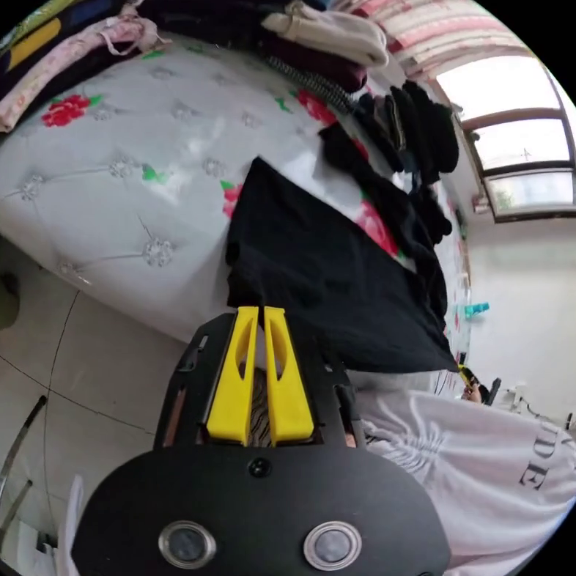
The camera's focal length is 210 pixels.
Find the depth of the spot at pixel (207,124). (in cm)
around 24.1 cm

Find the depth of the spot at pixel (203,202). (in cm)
around 22.9 cm

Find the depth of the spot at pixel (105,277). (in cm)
around 16.2 cm

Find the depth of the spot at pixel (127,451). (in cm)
around 62.7 cm

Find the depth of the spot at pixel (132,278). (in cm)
around 17.6 cm

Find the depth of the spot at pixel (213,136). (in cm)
around 24.6 cm

